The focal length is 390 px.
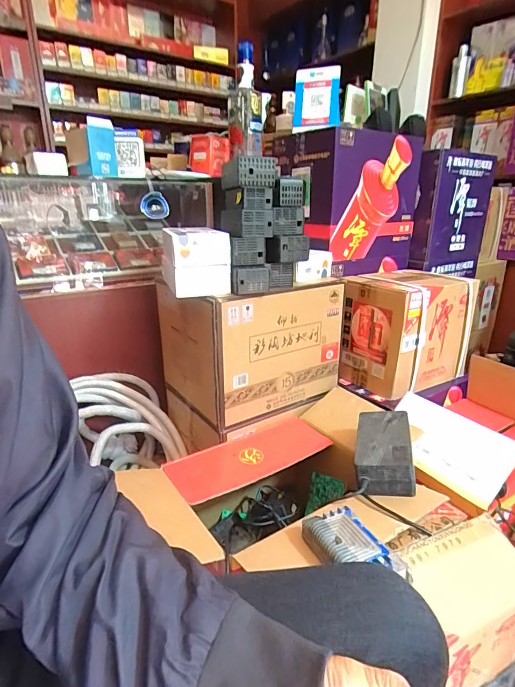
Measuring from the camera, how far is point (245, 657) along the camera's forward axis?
249mm

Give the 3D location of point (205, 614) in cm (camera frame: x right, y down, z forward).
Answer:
(-3.4, 17.9, 26.0)

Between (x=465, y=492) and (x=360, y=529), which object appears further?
(x=465, y=492)

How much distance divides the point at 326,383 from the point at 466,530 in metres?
0.509

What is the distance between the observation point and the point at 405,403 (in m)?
0.944

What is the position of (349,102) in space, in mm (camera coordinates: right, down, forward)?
(340, -889, 1455)

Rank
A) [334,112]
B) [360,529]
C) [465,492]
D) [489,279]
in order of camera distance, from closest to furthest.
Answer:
[360,529]
[465,492]
[334,112]
[489,279]

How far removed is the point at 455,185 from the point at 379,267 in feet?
1.152

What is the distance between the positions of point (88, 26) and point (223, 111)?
0.697 metres

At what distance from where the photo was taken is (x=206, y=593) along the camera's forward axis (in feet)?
0.904

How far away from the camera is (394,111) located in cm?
136.3

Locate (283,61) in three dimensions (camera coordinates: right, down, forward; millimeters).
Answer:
(137, -1512, 2117)

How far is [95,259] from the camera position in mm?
1093

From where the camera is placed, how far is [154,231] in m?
1.277

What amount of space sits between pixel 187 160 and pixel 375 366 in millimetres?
880

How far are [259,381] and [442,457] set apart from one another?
16.73 inches

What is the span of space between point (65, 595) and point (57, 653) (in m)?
0.034

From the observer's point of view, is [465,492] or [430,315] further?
[430,315]

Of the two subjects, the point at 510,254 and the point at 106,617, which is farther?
the point at 510,254

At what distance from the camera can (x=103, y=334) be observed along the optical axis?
115.3 cm

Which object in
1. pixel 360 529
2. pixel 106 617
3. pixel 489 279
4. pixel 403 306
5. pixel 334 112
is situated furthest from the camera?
pixel 489 279

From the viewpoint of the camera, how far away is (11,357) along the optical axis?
22.5cm

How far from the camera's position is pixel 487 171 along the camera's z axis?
126.6 cm
